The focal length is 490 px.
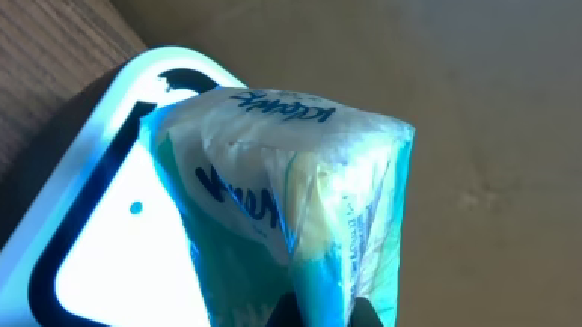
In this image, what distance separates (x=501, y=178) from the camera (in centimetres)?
23.9

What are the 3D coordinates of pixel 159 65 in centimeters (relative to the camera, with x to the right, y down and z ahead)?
(-4.1, -3.1, 15.7)

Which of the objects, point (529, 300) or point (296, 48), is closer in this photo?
point (296, 48)

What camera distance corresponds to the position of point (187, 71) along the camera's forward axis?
0.162m

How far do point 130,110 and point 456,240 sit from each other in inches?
7.91

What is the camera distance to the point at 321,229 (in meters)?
0.077

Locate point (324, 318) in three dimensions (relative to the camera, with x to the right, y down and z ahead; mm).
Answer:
(6, 25, 79)

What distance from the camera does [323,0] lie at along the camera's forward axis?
0.220m

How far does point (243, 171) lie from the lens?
0.087 meters

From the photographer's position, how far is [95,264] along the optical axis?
0.145 meters

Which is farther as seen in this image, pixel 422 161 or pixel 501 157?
pixel 422 161

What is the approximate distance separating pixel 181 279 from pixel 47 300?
3.9 cm

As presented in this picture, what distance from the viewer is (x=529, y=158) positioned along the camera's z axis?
0.739ft

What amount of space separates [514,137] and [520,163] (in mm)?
15

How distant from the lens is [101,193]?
0.147 m

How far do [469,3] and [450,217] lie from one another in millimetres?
124

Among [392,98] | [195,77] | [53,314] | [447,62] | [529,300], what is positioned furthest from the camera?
[529,300]
